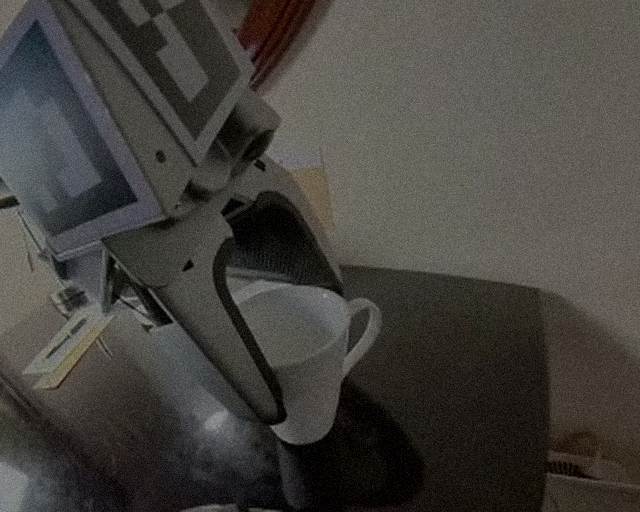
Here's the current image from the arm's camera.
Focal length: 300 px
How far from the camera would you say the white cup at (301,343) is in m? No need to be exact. 0.20 m
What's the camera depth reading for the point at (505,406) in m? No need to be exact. 0.21 m
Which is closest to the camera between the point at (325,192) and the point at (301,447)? the point at (301,447)
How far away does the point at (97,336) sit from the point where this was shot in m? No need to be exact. 0.40 m
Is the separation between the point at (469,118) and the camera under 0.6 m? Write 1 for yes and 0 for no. 1
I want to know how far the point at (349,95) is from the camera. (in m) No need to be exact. 0.39 m
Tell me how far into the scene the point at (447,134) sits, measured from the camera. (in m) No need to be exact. 0.36 m
